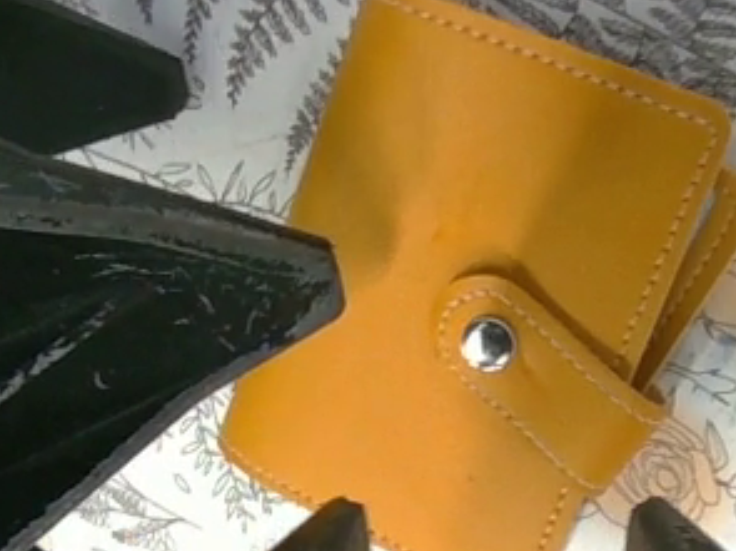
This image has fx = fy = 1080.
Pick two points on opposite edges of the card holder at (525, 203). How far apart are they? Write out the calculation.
Physical size ≈ 10.2 cm
Edges: (388, 546), (581, 51)
Size in pixels = √((581 - 388)² + (546 - 51)²) = 531 px
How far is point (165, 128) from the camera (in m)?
0.228
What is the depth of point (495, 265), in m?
0.190
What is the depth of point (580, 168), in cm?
18.1
